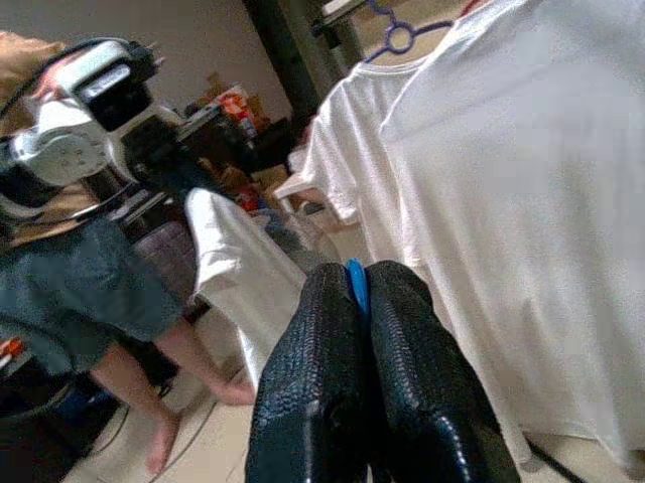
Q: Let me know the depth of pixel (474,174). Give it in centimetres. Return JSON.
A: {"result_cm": 58.4}
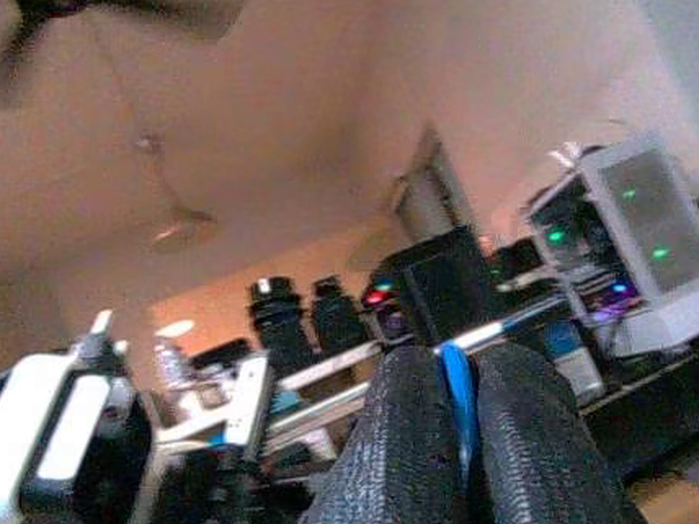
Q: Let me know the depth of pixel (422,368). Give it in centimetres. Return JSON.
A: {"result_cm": 8.0}
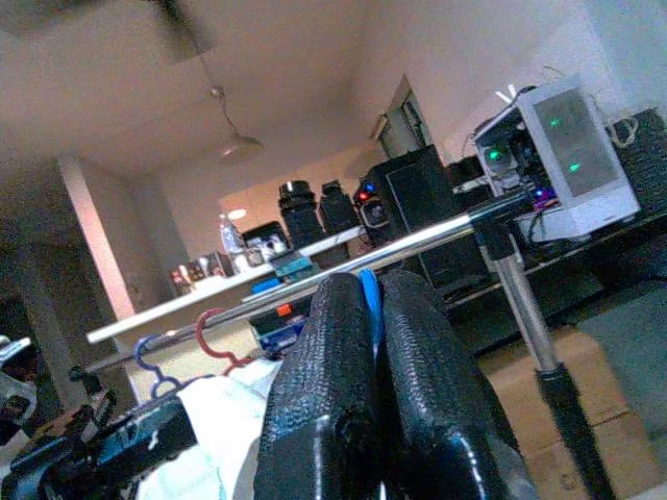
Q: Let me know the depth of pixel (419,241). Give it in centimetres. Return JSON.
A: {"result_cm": 47.8}
